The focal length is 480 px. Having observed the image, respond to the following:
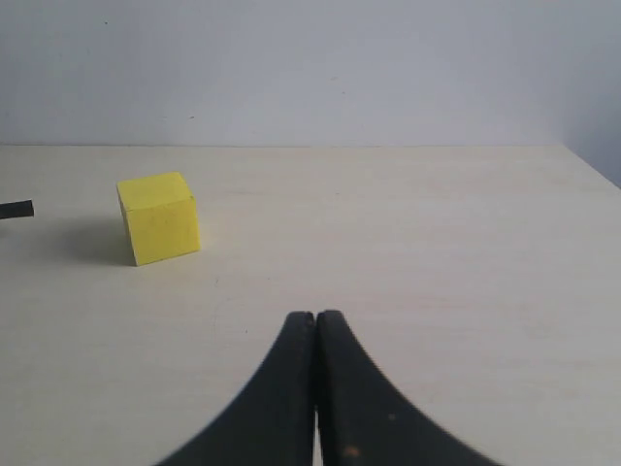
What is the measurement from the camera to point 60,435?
11.01 inches

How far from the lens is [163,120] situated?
0.650 meters

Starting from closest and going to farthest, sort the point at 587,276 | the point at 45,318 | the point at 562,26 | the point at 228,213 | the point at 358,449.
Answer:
1. the point at 358,449
2. the point at 45,318
3. the point at 587,276
4. the point at 228,213
5. the point at 562,26

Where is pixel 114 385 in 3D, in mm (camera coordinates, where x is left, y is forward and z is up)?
(126, 312, -111)

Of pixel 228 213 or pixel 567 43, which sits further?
pixel 567 43

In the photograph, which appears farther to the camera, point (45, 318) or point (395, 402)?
point (45, 318)

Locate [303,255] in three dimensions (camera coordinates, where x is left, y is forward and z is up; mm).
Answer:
(6, 445, -39)

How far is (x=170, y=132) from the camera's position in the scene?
0.659m

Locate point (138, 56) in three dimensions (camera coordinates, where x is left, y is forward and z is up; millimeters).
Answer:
(215, 606, 197)

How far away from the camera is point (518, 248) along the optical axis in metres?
0.466

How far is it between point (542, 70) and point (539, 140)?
99 millimetres

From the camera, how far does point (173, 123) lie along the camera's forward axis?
653 mm

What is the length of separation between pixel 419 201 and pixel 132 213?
1.013ft

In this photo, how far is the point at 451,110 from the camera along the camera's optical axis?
0.662 m

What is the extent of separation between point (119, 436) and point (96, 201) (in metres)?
0.310

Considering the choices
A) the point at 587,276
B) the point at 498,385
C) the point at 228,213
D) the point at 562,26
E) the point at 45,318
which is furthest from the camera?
the point at 562,26

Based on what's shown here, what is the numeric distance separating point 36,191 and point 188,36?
0.256 metres

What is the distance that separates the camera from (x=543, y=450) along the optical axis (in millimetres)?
283

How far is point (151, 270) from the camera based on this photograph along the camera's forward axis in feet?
1.378

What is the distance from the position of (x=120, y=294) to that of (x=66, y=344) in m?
0.059

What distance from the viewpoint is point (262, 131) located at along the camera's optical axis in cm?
66.4

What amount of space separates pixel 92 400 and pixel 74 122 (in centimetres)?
45.3

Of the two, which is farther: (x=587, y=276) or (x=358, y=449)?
(x=587, y=276)
